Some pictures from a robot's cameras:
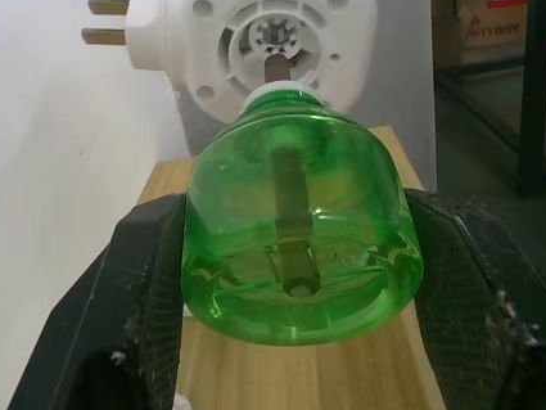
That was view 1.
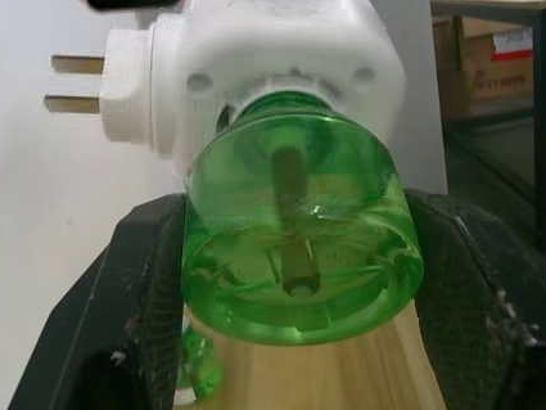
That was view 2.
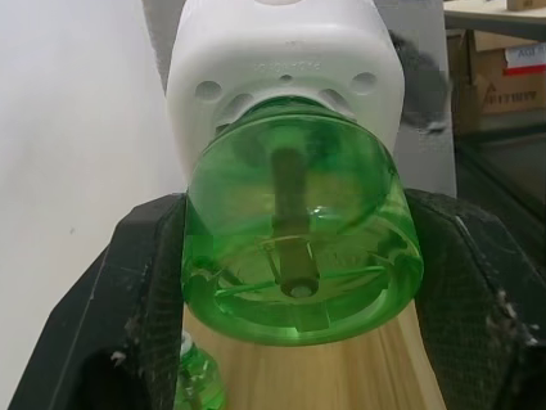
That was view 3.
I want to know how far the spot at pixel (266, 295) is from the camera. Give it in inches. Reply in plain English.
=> From where the picture was taken, the spot at pixel (266, 295) is about 3.5 in away.
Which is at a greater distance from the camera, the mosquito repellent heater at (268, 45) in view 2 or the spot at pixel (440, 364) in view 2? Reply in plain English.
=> Of the pair the mosquito repellent heater at (268, 45) in view 2 and the spot at pixel (440, 364) in view 2, the one farther out is the mosquito repellent heater at (268, 45) in view 2.
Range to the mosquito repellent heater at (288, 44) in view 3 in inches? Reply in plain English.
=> The camera is separated from the mosquito repellent heater at (288, 44) in view 3 by 3.9 in.
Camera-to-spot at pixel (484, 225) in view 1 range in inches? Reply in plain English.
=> Looking through the camera, the spot at pixel (484, 225) in view 1 is about 3.0 in away.
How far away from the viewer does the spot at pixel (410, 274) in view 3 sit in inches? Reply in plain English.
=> The camera sees the spot at pixel (410, 274) in view 3 at a depth of 3.4 in.
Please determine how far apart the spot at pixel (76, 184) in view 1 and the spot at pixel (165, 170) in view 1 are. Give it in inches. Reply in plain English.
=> The real-world distance between the spot at pixel (76, 184) in view 1 and the spot at pixel (165, 170) in view 1 is approximately 7.3 in.
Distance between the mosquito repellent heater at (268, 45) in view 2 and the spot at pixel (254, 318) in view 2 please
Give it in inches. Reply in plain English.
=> The distance separating the mosquito repellent heater at (268, 45) in view 2 and the spot at pixel (254, 318) in view 2 is roughly 2.2 in.
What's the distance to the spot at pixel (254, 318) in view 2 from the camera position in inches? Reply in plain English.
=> The spot at pixel (254, 318) in view 2 appears at a camera distance of 3.6 in.
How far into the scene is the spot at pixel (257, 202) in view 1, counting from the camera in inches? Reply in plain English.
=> The spot at pixel (257, 202) in view 1 sits 3.2 in from the camera.
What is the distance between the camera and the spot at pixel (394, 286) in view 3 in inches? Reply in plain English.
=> The camera sees the spot at pixel (394, 286) in view 3 at a depth of 3.5 in.
